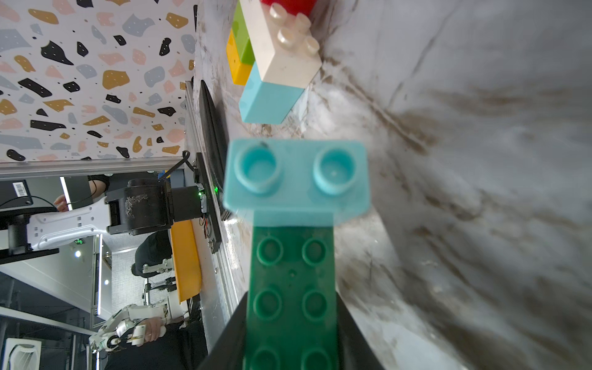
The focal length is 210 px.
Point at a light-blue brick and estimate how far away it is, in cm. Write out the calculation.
Pixel: (268, 100)
Edges: (244, 88), (287, 113)
Size in the image = sqrt((287 - 244)**2 + (113 - 88)**2) = 50 px
True size ~ 3.3 cm
Depth = focal length * true size / size in the image = 210 * 3.3 / 50 = 13.9 cm
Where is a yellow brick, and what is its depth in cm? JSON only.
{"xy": [239, 68], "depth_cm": 14.5}
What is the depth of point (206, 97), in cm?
28.1
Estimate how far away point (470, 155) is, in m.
0.067
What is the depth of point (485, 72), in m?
0.062
